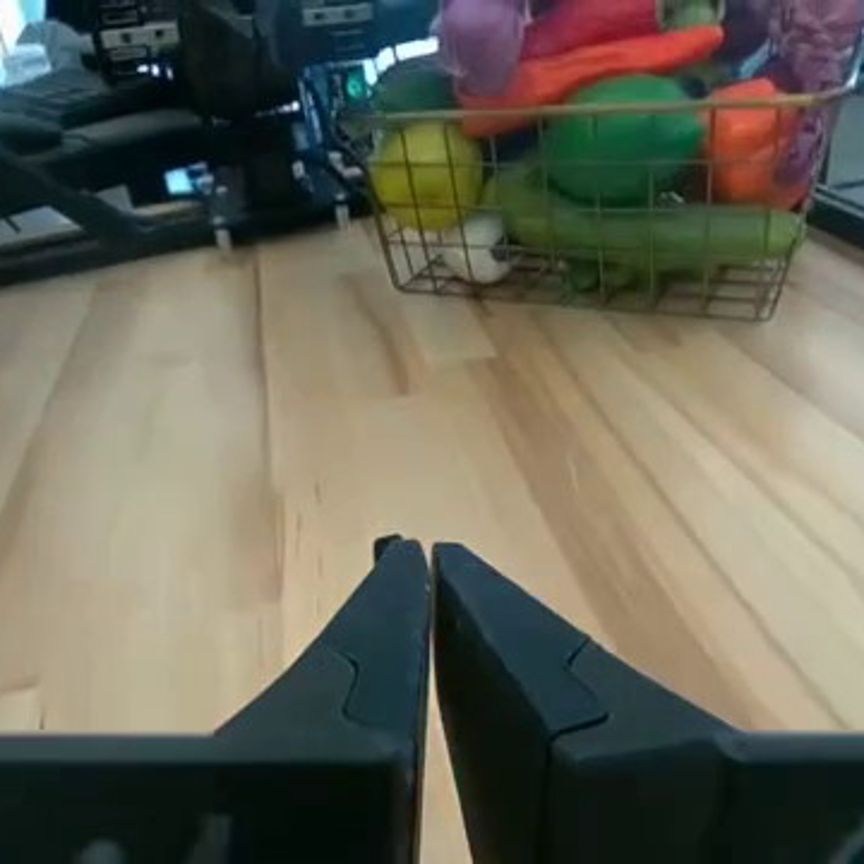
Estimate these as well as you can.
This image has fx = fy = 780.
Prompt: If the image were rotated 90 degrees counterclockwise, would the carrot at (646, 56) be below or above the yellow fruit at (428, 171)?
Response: above

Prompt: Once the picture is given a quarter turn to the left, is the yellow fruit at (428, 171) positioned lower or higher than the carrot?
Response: lower

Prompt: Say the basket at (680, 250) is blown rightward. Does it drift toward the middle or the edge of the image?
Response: the edge

